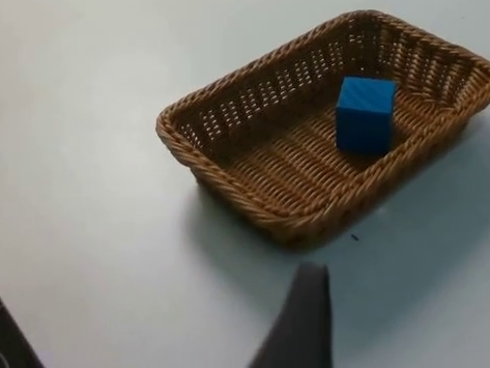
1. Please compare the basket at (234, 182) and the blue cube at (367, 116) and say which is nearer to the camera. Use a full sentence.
Of the basket at (234, 182) and the blue cube at (367, 116), the lower depth value goes to the basket.
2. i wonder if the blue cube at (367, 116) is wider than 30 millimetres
Yes
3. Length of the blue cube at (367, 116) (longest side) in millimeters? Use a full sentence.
At its longest, the blue cube at (367, 116) measures roughly 73 millimetres.
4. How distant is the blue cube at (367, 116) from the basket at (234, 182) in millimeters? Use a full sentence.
The blue cube at (367, 116) lies at a distance from the basket at (234, 182) of about 149 millimetres.
